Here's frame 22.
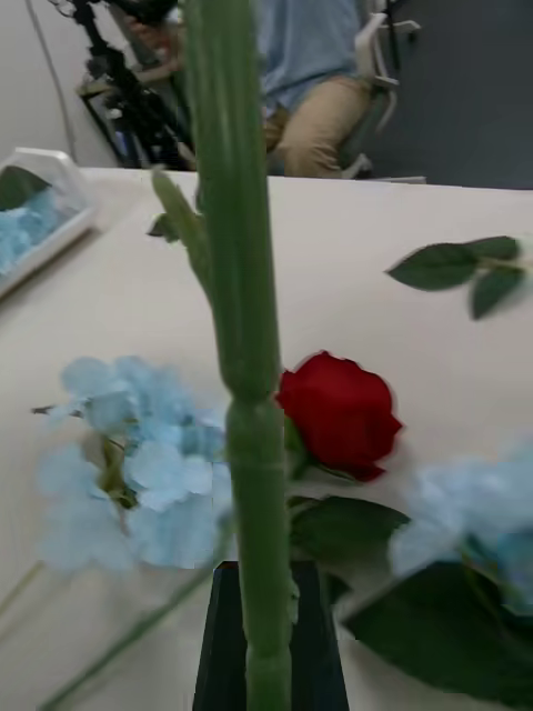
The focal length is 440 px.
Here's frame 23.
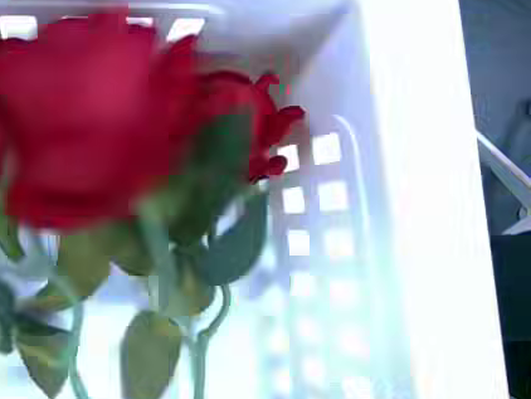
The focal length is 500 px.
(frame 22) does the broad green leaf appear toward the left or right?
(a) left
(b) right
b
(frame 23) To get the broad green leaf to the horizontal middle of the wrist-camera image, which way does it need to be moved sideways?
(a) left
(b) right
b
